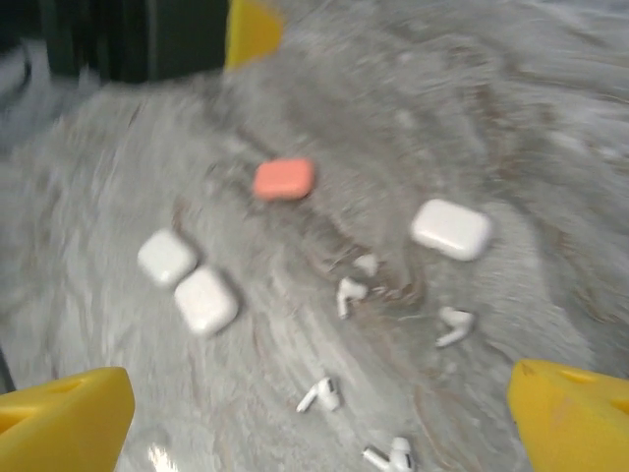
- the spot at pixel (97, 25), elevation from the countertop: 23 centimeters.
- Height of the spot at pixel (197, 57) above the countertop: 20 centimeters.
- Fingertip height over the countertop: 19 centimeters.
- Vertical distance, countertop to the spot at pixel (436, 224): 2 centimeters.
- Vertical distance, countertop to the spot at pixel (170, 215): 0 centimeters.
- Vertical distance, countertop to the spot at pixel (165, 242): 2 centimeters.
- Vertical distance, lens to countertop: 29 centimeters.
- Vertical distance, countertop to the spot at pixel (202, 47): 21 centimeters.
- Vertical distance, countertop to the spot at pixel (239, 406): 0 centimeters.
